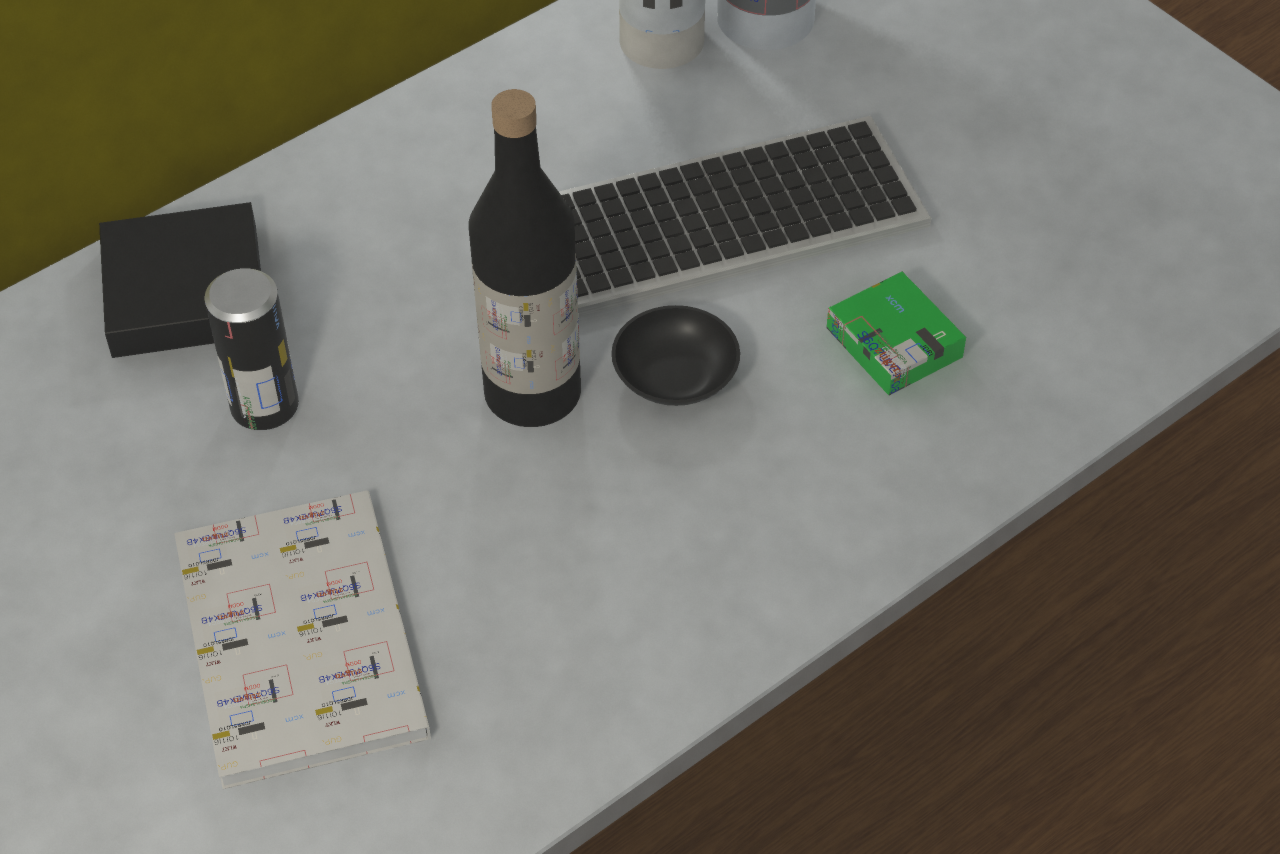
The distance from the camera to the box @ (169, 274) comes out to 5.8 ft.
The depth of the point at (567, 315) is 5.4 ft.
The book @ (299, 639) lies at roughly 5.2 ft from the camera.
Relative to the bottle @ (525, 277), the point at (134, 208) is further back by 2.1 ft.
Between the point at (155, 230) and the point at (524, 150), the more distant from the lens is the point at (155, 230).
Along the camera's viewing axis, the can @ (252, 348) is 5.4 ft out.
